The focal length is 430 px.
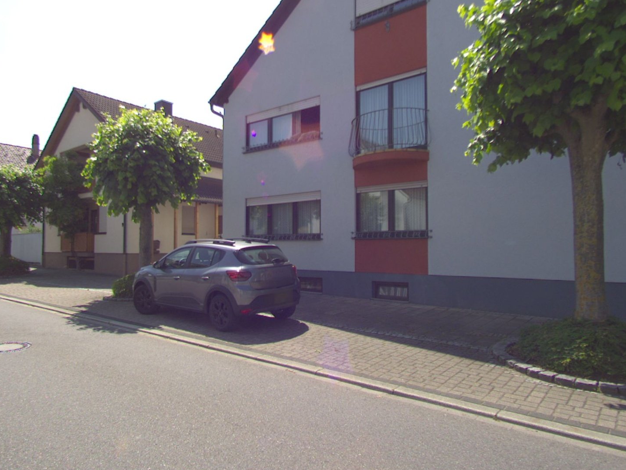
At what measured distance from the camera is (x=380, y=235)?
36.8 feet

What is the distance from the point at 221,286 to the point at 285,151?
21.5 feet

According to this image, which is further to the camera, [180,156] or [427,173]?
[180,156]

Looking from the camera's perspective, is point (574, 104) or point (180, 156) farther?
point (180, 156)

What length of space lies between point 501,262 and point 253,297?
5.47m

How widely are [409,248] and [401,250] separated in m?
0.21

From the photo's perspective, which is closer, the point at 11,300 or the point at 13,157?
the point at 11,300

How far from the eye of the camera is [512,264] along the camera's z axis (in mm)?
9438

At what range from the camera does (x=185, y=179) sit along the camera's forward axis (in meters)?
12.2

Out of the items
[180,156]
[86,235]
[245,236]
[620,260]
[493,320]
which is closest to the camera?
[620,260]

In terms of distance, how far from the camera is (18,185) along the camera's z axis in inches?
719

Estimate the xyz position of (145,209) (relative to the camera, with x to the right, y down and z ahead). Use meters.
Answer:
(-4.63, -0.69, 11.64)

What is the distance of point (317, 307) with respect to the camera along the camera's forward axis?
10597 millimetres

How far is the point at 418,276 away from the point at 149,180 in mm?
6984

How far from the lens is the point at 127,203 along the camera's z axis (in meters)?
10.8

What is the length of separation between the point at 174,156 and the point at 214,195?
333 inches

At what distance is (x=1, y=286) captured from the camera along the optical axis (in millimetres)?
16421

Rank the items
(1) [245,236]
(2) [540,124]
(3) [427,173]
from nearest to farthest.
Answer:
(2) [540,124] → (3) [427,173] → (1) [245,236]

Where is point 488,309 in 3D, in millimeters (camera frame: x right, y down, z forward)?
(3705, 1538, 9723)

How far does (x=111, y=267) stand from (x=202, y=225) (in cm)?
473

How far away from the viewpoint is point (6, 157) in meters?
33.2

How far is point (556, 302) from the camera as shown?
9.01 meters

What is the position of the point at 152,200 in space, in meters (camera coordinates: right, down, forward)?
(-4.32, -0.91, 11.32)
